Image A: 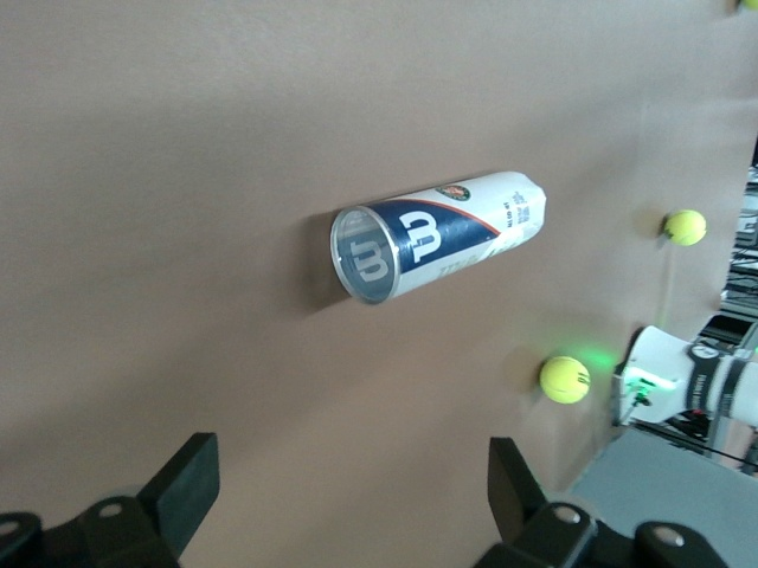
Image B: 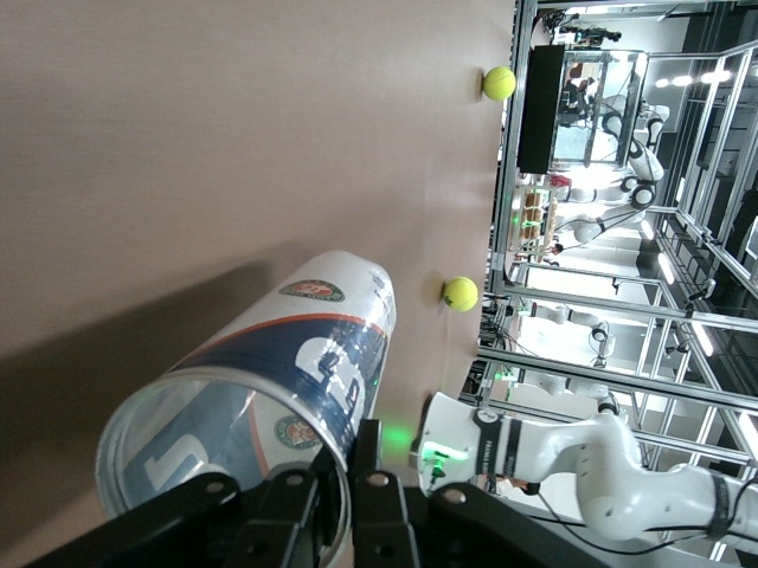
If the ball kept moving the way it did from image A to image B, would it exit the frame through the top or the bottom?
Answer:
the top
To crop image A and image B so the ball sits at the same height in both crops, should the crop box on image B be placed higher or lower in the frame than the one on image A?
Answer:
higher
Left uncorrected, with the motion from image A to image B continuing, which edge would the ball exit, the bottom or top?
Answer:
top
